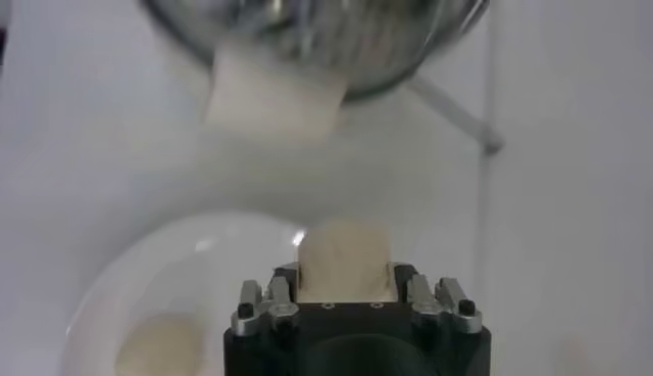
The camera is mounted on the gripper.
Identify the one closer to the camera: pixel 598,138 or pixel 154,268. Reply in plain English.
Pixel 154,268, I think.

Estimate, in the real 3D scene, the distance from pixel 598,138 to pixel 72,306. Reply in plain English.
Approximately 0.811 m.

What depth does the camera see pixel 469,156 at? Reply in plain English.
I'd say 0.521 m.

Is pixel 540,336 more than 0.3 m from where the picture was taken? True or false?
true

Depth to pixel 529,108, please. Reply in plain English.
I'd say 0.551 m.

